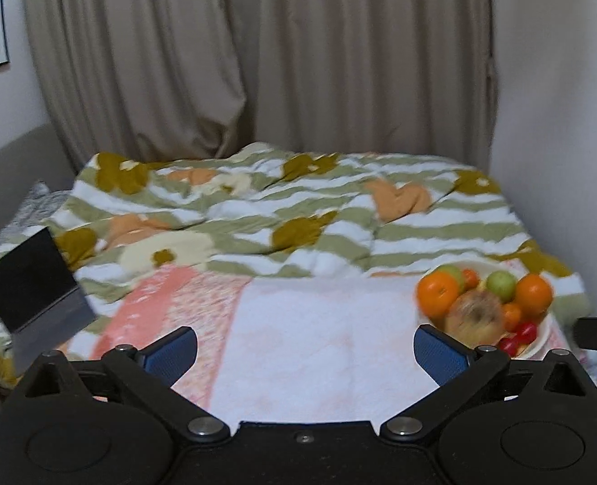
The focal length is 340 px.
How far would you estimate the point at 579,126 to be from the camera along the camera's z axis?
69.3 centimetres

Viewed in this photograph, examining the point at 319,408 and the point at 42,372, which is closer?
the point at 42,372

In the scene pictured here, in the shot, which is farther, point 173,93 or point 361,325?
point 173,93

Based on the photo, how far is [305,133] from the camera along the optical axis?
1.550 meters

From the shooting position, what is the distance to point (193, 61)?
121.8 cm

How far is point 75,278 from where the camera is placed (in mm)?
857

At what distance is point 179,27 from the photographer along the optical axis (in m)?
1.134

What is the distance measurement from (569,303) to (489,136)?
1.023 metres

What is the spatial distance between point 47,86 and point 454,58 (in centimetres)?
196.7

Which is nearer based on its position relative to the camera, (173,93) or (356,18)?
(356,18)

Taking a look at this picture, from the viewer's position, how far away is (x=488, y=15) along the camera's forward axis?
1.024 m

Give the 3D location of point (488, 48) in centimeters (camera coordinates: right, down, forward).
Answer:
(81.1, -84.7, 110.5)

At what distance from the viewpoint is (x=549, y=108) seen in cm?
82.7

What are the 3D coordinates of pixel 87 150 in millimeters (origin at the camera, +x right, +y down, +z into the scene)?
(-1110, -493, 1482)

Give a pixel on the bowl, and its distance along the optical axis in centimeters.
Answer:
(541, 339), 34.1 centimeters

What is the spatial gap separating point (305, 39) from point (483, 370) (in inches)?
58.71

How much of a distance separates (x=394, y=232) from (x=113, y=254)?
2.720 feet

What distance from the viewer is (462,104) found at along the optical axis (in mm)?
1346
